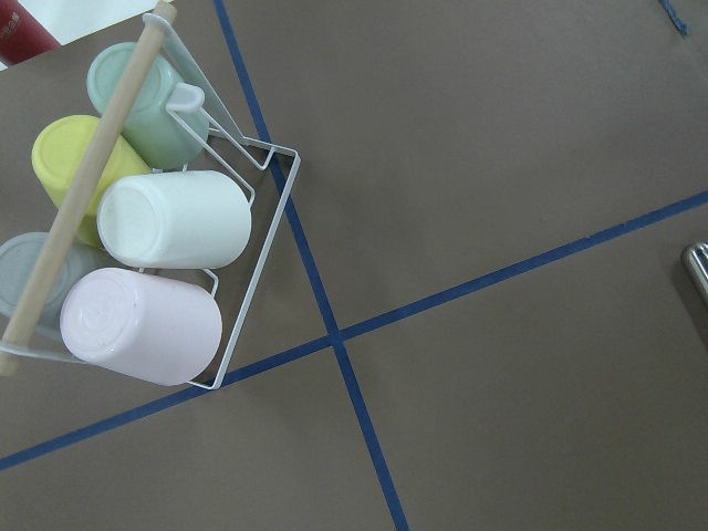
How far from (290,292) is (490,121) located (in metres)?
0.244

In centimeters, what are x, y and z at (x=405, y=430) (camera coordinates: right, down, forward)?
(4.2, 13.4, 42.4)

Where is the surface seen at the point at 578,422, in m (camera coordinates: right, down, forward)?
(0.179, 0.123, 0.411)

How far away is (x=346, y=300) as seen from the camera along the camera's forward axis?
1.493 ft

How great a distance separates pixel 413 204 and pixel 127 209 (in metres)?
0.245

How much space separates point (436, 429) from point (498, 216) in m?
0.192

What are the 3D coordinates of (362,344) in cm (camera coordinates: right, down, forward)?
(0.7, 6.6, 44.4)

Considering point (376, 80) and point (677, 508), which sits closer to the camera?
point (677, 508)

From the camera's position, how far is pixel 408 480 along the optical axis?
1.363 ft

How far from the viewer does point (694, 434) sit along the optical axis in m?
0.400

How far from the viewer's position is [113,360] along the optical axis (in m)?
0.304

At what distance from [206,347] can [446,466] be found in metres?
0.213

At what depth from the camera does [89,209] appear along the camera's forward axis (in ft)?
1.114

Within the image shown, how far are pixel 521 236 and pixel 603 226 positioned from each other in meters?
0.070

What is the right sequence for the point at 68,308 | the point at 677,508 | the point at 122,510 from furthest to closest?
the point at 122,510 > the point at 677,508 > the point at 68,308

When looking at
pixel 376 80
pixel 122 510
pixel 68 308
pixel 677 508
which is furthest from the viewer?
pixel 376 80

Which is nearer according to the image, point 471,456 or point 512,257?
point 471,456

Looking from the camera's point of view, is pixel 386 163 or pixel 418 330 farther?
pixel 386 163

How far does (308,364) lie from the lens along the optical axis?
1.462 ft

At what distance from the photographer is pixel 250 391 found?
446 millimetres

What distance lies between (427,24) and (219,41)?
21.4 centimetres

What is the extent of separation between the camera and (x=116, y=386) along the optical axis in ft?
1.507

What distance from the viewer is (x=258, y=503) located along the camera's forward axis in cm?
42.3
